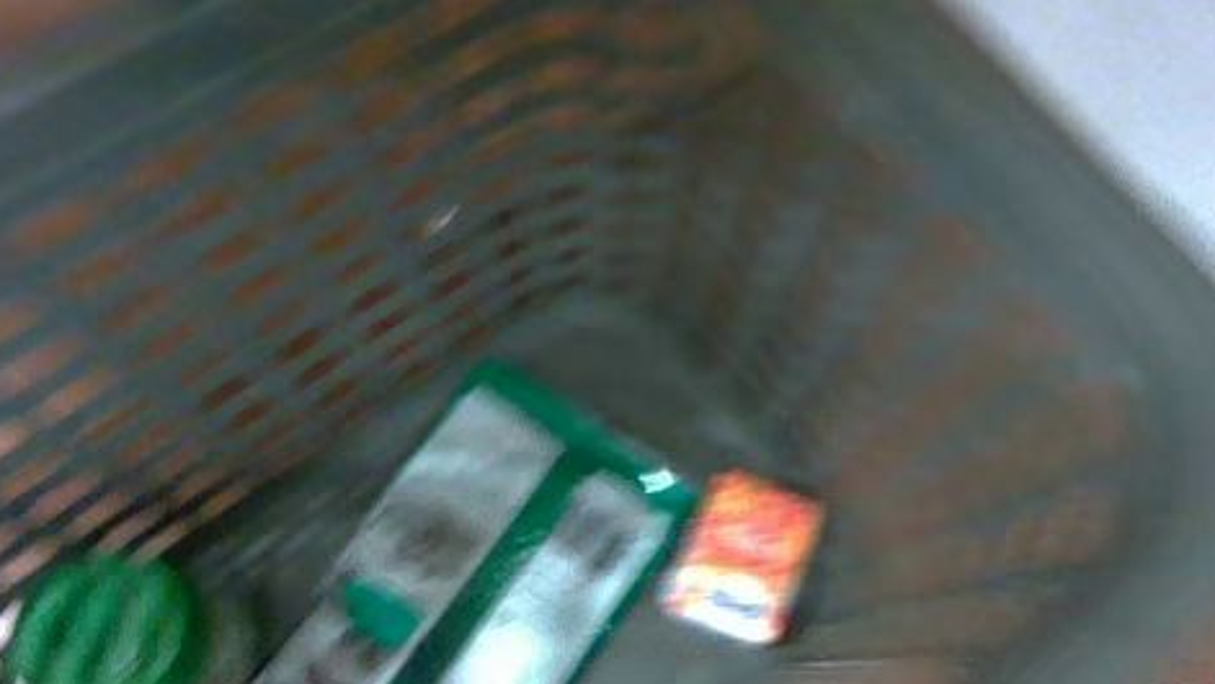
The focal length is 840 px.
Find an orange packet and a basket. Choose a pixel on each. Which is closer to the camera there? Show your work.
Orange packet: pixel (746, 551), depth ≈ 41.8 cm
Basket: pixel (736, 207), depth ≈ 34.0 cm
Compare the depths: 34.0 < 41.8
Closer to the camera: basket
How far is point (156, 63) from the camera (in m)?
0.230
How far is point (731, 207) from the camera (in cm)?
34.4
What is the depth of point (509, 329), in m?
0.460
